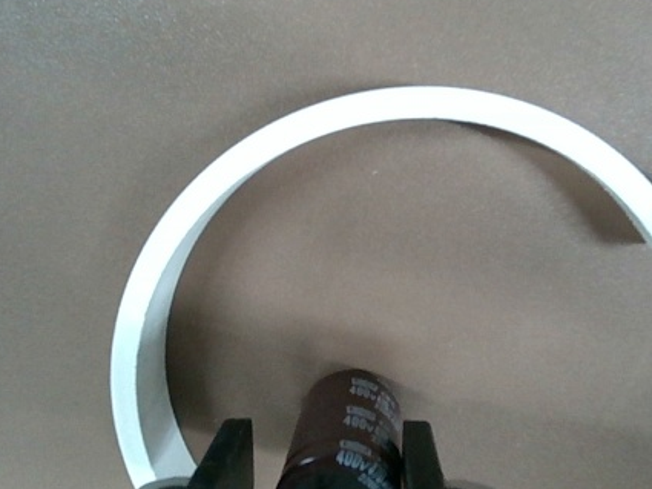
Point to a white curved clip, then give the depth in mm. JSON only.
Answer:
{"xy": [327, 124], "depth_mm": 138}

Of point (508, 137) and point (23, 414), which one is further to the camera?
point (23, 414)

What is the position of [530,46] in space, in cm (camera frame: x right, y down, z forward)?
(5.4, -5.2, 15.4)

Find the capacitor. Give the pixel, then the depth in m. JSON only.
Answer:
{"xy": [341, 469], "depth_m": 0.132}

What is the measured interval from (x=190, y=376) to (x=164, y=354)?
1.0 centimetres

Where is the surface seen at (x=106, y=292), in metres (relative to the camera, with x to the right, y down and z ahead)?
(-0.064, 0.014, 0.178)

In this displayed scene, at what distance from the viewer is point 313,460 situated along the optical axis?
134mm

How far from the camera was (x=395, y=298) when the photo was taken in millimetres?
172

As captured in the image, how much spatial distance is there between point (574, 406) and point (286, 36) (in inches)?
5.40

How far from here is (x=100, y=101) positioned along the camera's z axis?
166mm

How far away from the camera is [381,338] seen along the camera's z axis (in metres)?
0.176

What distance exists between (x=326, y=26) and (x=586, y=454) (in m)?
0.149

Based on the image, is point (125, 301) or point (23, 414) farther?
point (23, 414)

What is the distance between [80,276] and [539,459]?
5.91 inches

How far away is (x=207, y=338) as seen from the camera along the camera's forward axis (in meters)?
0.179

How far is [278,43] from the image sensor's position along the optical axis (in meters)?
0.159

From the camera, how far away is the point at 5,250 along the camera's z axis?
0.178m

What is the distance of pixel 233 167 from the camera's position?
14.2 centimetres
